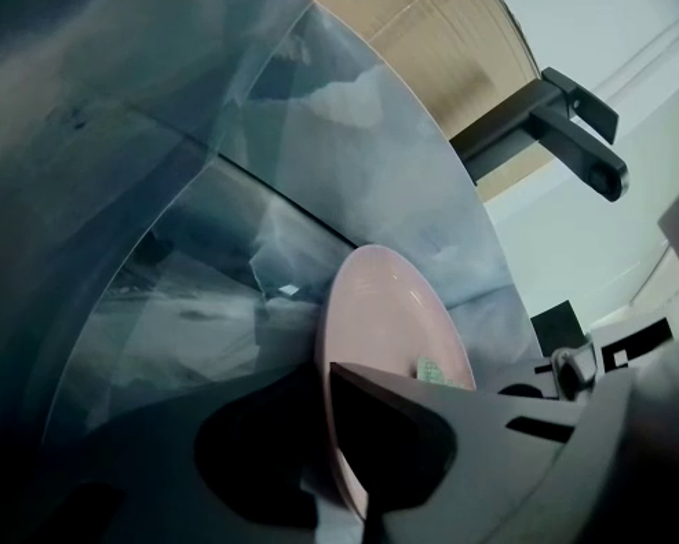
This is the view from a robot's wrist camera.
When the spot at (267, 321) and the spot at (426, 252) are compared by distance to the camera, the closer is the spot at (267, 321).
When the spot at (336, 216) and the spot at (325, 157) are compared by distance to the camera, the closer is the spot at (325, 157).
When the spot at (435, 238) and the spot at (252, 110) are compared by distance to the camera, the closer is the spot at (252, 110).
The estimated distance from the spot at (336, 216) to the spot at (435, 238) is 11 cm.
The distance from the camera to the spot at (274, 270) is 13 cm.
